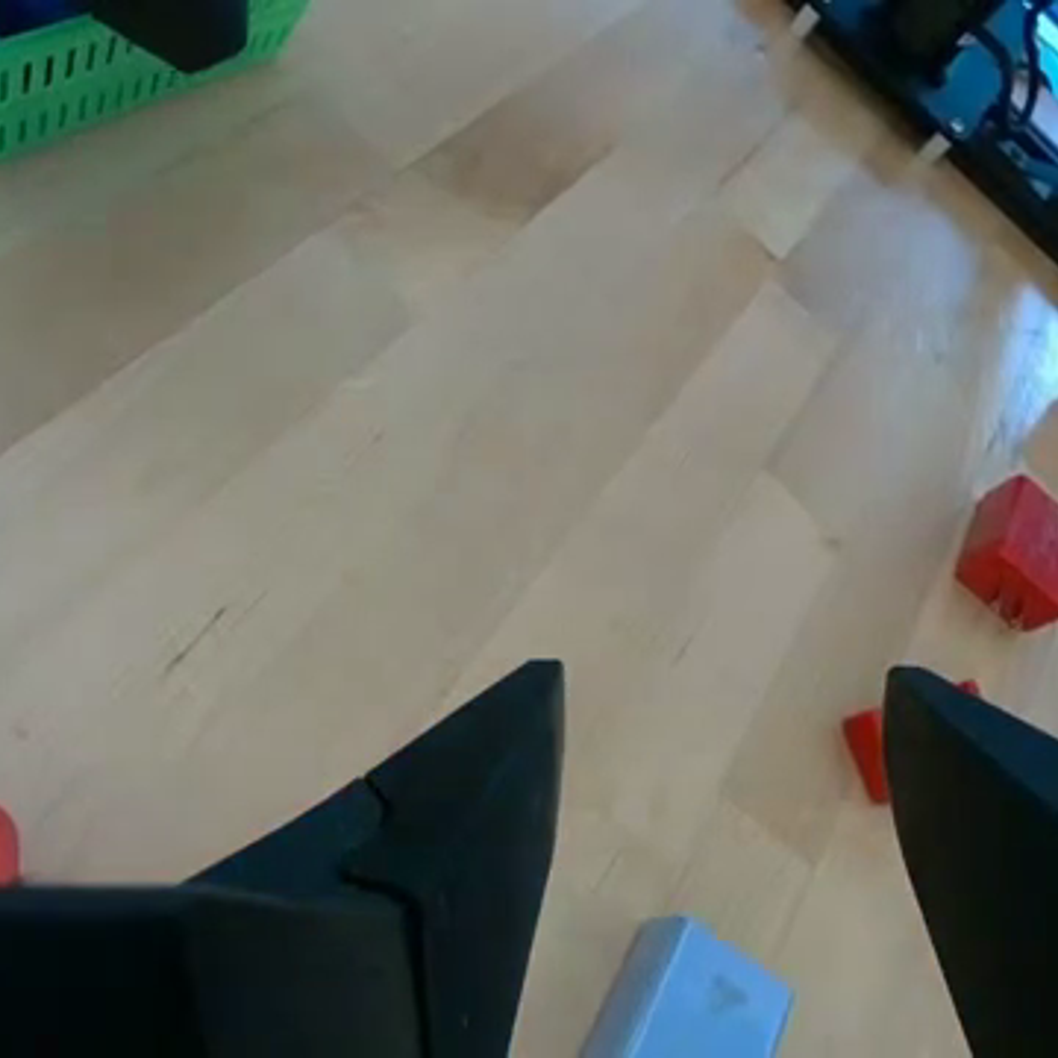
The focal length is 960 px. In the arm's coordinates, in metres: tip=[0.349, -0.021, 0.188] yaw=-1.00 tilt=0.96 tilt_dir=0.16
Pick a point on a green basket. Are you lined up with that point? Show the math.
Green basket: pixel (13, 92)
Going straight down, the gripper lands at: (317, 908)
Gap right in the image ≈ -0.129 m
Gap up in the image ≈ 0.209 m
Image right, in the arm's axes = (cos(yaw), sin(yaw)) = (cos(-1.00), sin(-1.00)) = (0.540, -0.841)
Image up, in the arm's axes = (-sin(yaw), cos(yaw)) = (0.841, 0.540)
Move = gap right · image right + gap up · image up = -0.129 · (0.540, -0.841) + 0.209 · (0.841, 0.540) = (0.106, 0.221) m
New position = tip + move = (0.349, -0.021) + (0.106, 0.221) = (0.455, 0.200) m
Distance to move = √(0.106² + 0.221²) = 0.245 m
Lined up (within 0.02 m)? 0.245 ≥ 0.02, so no
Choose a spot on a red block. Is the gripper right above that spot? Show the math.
Red block: pixel (1018, 562)
Going straight down, the gripper lands at: (317, 908)
Gap right in the image ≈ 0.267 m
Gap up in the image ≈ 0.153 m
Image right, in the arm's axes = (cos(yaw), sin(yaw)) = (cos(-1.00), sin(-1.00)) = (0.540, -0.841)
Image up, in the arm's axes = (-sin(yaw), cos(yaw)) = (0.841, 0.540)
Move = gap right · image right + gap up · image up = 0.267 · (0.540, -0.841) + 0.153 · (0.841, 0.540) = (0.273, -0.142) m
New position = tip + move = (0.349, -0.021) + (0.273, -0.142) = (0.622, -0.163) m
Distance to move = √(0.273² + (-0.142)²) = 0.308 m
Lined up (within 0.02 m)? 0.308 ≥ 0.02, so no
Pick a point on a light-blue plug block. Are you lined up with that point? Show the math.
Light-blue plug block: pixel (697, 1003)
Going straight down, the gripper lands at: (317, 908)
Gap right in the image ≈ 0.103 m
Gap up in the image ≈ -0.022 m
Image right, in the arm's axes = (cos(yaw), sin(yaw)) = (cos(-1.00), sin(-1.00)) = (0.540, -0.841)
Image up, in the arm's axes = (-sin(yaw), cos(yaw)) = (0.841, 0.540)
Move = gap right · image right + gap up · image up = 0.103 · (0.540, -0.841) + (-0.022) · (0.841, 0.540) = (0.037, -0.099) m
New position = tip + move = (0.349, -0.021) + (0.037, -0.099) = (0.386, -0.120) m
Distance to move = √(0.037² + (-0.099)²) = 0.106 m
Lined up (within 0.02 m)? 0.106 ≥ 0.02, so no
